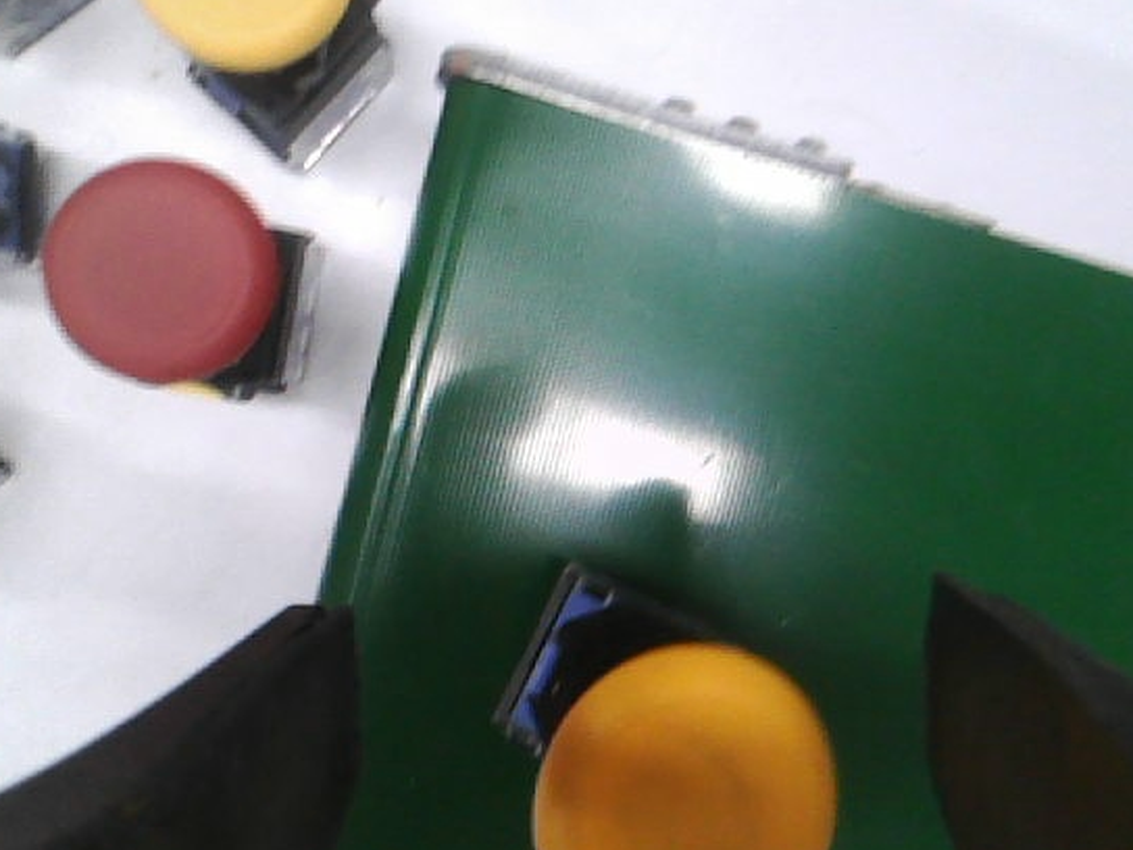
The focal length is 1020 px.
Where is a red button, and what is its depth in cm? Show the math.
Location: (163, 273)
Edge pixels: (96, 357), (226, 183)
Span in pixels = sqrt((226 - 96)**2 + (357 - 183)**2) = 217 px
Real span ~ 3.8 cm
Distance from the camera = focal length * real span / span in pixels = 1020 * 3.8 / 217 = 17.9 cm
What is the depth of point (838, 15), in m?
0.28
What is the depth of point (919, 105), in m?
0.28
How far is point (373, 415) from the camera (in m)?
0.20
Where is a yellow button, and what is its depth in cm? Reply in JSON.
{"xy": [242, 23], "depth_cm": 18.1}
